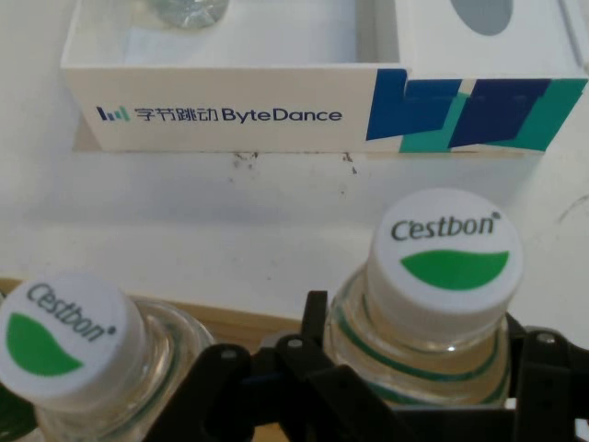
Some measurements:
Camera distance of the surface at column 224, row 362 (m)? ~0.127 metres.
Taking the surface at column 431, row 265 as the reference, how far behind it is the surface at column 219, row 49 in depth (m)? ~0.300 metres.
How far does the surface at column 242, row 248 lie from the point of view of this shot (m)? ~0.345 metres.
